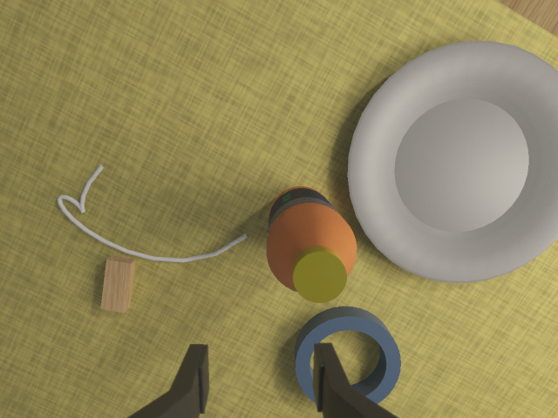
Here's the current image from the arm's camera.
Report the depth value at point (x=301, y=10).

around 14 in

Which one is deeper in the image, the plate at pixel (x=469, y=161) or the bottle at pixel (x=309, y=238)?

the plate

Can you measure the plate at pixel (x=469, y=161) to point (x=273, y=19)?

around 9 in

